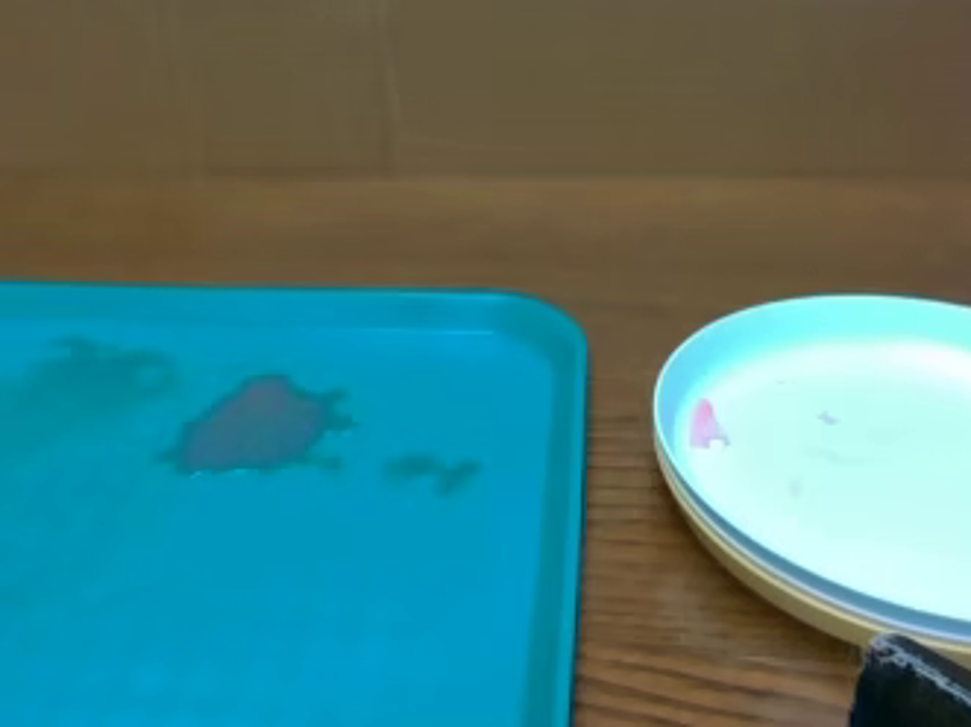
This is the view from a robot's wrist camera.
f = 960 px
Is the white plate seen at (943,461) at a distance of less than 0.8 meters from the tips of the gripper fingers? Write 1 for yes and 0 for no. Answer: 1
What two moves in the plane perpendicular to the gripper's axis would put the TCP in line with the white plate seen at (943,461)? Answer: 0.198 meters to the right / 0.112 meters down
